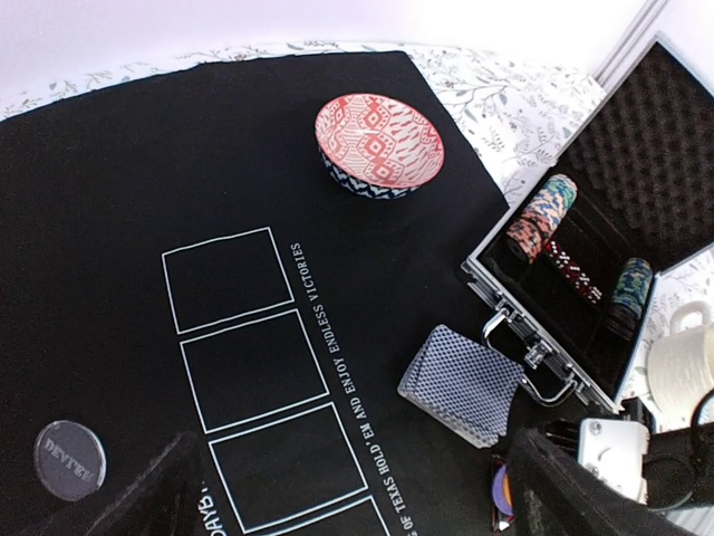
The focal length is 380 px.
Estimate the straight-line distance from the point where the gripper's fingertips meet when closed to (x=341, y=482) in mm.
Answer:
180

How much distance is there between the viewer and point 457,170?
403mm

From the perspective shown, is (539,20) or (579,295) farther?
(539,20)

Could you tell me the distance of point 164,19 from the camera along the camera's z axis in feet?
1.160

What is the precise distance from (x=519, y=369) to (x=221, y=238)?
26.8cm

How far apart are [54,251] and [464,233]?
0.386 meters

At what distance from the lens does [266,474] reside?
23.3cm

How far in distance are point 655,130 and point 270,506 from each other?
0.482 meters

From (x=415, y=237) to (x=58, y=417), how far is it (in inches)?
13.40

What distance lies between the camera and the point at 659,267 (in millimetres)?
366

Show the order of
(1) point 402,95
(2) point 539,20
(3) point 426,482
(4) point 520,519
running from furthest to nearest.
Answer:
(2) point 539,20
(1) point 402,95
(3) point 426,482
(4) point 520,519

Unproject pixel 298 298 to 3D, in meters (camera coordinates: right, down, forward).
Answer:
(-0.044, 0.028, 0.298)

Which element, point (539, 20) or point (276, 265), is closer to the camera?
point (276, 265)

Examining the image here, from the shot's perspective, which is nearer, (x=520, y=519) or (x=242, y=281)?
(x=520, y=519)

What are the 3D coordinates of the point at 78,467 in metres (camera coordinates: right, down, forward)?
(-0.197, 0.146, 0.195)

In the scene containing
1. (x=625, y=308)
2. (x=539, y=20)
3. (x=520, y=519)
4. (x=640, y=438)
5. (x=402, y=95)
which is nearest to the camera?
(x=520, y=519)

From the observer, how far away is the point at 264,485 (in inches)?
9.02

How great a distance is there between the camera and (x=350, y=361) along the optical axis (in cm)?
28.4

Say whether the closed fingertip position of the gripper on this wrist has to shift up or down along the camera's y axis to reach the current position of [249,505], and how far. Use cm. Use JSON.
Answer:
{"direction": "down", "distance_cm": 11.5}

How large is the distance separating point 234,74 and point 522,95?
429 mm

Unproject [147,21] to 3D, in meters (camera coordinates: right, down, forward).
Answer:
(-0.246, -0.289, 0.346)

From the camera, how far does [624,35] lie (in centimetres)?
57.4

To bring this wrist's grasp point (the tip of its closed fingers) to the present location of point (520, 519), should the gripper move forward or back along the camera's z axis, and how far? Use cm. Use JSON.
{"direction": "back", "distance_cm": 1.7}

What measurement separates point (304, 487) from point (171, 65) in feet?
1.548

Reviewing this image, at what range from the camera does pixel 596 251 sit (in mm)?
394

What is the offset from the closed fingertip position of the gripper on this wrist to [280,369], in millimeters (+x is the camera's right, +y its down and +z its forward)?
(-54, 26, 176)

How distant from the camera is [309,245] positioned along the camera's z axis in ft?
1.053
